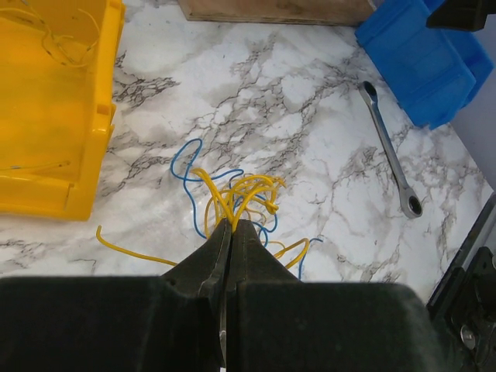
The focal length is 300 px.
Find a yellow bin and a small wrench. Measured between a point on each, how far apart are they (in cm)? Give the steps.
Yellow bin: pixel (59, 44), depth ≈ 25.8 cm
Small wrench: pixel (408, 201), depth ≈ 43.9 cm
Difference across the image ≈ 42.0 cm
Depth difference = 43.9 - 25.8 = 18.1 cm
Distance = √(difference across the image² + depth difference²) = √(42.0² + 18.1²) = 45.7 cm
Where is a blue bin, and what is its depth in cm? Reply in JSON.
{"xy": [435, 69], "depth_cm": 48.4}
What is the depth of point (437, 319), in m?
0.39
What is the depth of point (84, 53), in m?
0.27
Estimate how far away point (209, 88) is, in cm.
33.5
